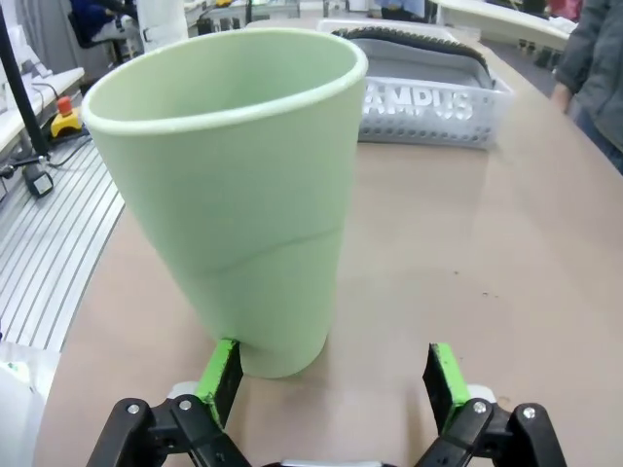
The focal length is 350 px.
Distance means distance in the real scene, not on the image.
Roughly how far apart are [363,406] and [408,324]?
6.0cm

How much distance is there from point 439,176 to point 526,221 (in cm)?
9.2

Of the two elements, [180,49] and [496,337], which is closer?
[180,49]

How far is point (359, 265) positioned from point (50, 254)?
1.590 feet

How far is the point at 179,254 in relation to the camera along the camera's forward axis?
0.10 meters

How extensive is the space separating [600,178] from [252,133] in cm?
45.2

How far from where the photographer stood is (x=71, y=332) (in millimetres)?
208

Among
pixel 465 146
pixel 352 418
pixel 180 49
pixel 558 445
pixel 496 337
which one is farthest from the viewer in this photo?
pixel 465 146

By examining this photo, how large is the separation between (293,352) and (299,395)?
0.04 meters

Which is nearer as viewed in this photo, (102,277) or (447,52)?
(102,277)

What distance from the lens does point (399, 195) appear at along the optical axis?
295 mm

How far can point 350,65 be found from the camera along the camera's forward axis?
83 mm

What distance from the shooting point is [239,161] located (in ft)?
0.24

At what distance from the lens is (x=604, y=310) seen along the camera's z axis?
205mm

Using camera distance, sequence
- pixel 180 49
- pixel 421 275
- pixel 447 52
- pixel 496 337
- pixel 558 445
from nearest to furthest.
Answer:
1. pixel 558 445
2. pixel 180 49
3. pixel 496 337
4. pixel 421 275
5. pixel 447 52

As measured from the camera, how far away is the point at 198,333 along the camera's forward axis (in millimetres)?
212

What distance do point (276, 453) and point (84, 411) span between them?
124mm

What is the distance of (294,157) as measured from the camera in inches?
3.13

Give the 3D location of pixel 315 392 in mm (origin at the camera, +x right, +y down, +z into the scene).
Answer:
(2, 84, 183)

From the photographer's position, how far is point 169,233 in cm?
9.3

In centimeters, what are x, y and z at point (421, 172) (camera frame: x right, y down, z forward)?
(10.3, -6.4, 32.0)

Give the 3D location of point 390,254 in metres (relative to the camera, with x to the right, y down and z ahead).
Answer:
(0.057, 0.010, 0.250)

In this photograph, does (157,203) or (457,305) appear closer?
(157,203)
